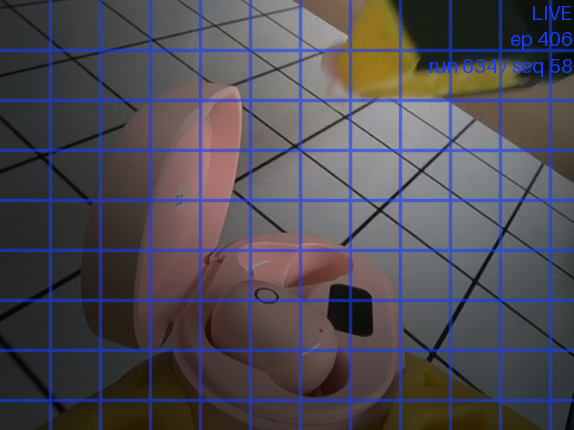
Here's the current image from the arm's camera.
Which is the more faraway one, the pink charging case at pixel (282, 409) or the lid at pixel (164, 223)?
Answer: the lid
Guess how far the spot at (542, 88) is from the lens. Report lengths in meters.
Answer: 0.655m
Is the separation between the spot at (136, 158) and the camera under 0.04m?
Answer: nope
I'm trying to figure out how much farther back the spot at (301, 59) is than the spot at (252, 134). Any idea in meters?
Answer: 0.145m
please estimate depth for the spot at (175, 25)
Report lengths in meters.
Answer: 0.557m
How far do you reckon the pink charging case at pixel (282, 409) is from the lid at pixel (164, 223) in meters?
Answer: 0.040m
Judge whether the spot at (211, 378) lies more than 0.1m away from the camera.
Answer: nope
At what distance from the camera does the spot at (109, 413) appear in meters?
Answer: 0.068m
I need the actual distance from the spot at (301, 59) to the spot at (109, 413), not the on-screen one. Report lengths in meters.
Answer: 0.581m
